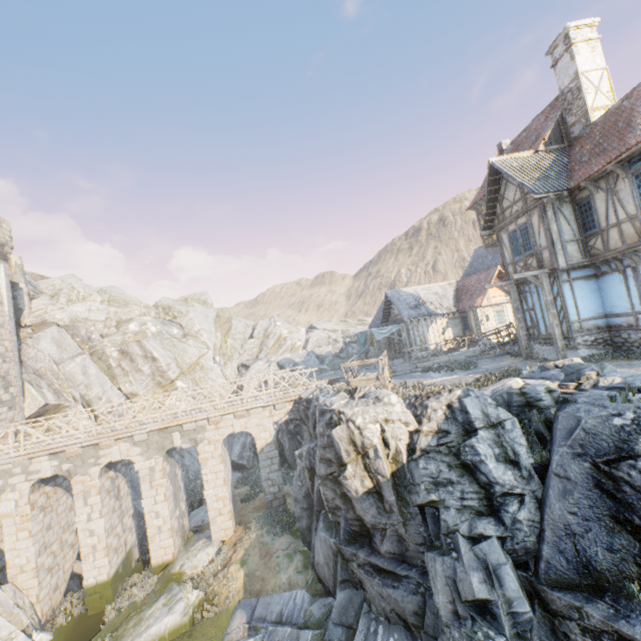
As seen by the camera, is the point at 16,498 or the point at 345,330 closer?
the point at 16,498

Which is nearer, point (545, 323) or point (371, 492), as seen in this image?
point (371, 492)

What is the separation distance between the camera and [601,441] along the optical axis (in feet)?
23.6

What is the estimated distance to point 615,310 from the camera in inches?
515

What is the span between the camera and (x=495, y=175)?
52.9 feet

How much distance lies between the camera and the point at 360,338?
29969 millimetres

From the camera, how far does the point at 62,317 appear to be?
1153 inches

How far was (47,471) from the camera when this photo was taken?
1566 cm

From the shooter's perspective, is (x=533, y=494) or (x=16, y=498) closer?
(x=533, y=494)

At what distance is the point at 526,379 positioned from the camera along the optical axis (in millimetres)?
11039

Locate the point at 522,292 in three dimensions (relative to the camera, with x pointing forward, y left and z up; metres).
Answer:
(16.39, -10.32, 1.41)

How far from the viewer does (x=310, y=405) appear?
658 inches

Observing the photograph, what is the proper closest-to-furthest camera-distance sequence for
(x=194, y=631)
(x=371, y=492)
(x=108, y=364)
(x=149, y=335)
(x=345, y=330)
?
(x=371, y=492) → (x=194, y=631) → (x=108, y=364) → (x=149, y=335) → (x=345, y=330)

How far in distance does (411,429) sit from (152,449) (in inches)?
546

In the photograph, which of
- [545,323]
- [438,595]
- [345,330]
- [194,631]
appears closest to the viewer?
[438,595]

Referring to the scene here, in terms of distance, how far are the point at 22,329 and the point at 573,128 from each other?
126 feet

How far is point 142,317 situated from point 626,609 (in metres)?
38.1

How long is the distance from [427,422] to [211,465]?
1273 centimetres

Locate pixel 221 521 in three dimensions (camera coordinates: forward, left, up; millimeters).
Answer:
(17141, 5276, -10740)

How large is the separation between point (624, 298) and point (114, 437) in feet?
77.6

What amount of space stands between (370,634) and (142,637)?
8519 millimetres

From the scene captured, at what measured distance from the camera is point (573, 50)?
14422 mm

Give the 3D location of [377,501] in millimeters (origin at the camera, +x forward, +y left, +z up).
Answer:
(9992, -1764, -5636)
